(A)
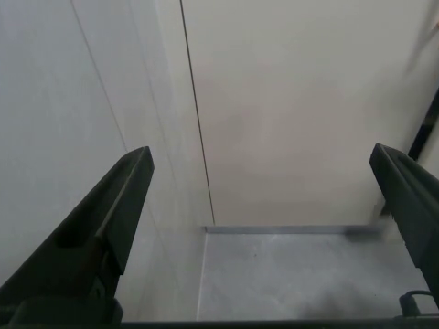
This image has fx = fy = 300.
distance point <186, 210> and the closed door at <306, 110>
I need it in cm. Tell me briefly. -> About 29.2cm.
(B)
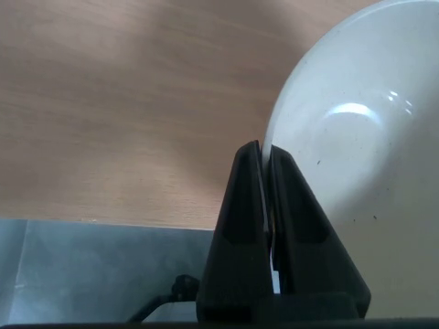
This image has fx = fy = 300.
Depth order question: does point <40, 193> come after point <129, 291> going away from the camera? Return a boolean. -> false
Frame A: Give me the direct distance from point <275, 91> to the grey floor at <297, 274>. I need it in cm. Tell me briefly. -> About 49.9cm.
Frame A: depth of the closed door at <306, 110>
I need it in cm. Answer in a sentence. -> It's about 49.9cm away.
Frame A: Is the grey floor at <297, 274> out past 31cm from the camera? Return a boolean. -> true
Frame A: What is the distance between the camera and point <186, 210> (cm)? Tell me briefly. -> 58.2cm from the camera.
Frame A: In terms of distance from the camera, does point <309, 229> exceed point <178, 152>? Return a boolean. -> true
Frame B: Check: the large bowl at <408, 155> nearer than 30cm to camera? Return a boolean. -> true
